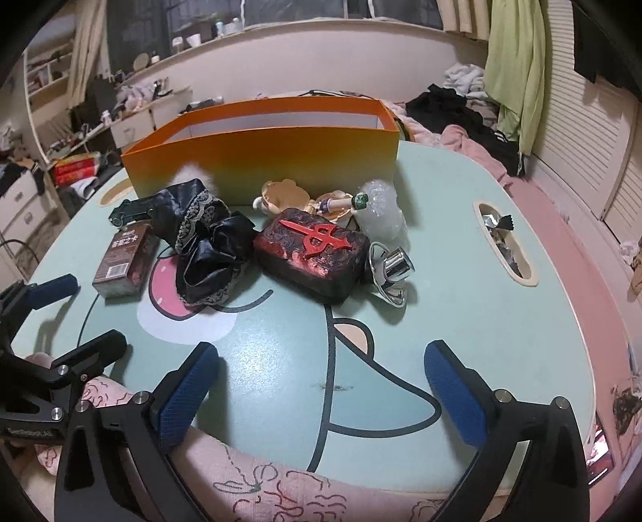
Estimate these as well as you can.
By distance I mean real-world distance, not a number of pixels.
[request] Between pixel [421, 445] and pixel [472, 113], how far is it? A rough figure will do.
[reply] About 1225 mm
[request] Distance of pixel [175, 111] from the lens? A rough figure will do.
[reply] About 1051 mm
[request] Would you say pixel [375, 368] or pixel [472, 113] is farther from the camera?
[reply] Pixel [472, 113]
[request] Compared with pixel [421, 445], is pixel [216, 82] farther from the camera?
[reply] Yes
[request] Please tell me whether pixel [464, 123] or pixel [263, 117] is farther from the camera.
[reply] Pixel [464, 123]
